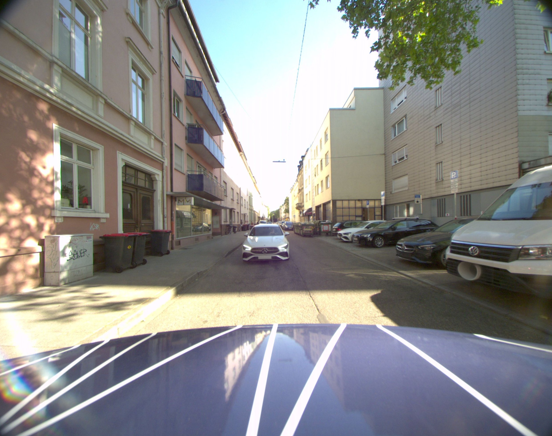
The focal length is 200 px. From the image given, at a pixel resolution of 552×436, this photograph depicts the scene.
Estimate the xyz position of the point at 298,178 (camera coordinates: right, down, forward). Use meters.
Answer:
(5.61, -9.66, 49.63)

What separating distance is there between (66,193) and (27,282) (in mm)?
2595

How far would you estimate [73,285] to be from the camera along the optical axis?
4592mm

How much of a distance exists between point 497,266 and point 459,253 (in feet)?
2.37

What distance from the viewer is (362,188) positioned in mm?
22281

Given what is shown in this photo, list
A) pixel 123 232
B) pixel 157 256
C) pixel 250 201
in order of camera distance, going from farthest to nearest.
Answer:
pixel 250 201, pixel 157 256, pixel 123 232

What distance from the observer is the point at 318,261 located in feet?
27.0

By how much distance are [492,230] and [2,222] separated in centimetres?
937

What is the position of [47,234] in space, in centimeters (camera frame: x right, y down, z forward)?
(-507, 37, 447)

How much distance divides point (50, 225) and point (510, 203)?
33.6ft

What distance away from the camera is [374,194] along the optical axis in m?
22.3

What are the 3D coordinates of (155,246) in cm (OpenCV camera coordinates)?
(-474, 112, 793)

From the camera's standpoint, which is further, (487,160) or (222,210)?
(222,210)

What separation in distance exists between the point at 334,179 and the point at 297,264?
55.1 feet

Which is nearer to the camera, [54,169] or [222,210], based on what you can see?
[54,169]

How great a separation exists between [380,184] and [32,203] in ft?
81.3

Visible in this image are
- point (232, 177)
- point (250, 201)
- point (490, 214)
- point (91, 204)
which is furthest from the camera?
point (250, 201)

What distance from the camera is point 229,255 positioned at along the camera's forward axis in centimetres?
983

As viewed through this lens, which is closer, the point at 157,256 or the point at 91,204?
the point at 91,204

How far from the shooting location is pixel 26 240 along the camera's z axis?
409cm

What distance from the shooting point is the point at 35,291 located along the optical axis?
13.5 feet

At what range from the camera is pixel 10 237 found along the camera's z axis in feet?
12.6

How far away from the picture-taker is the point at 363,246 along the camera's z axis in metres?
11.0
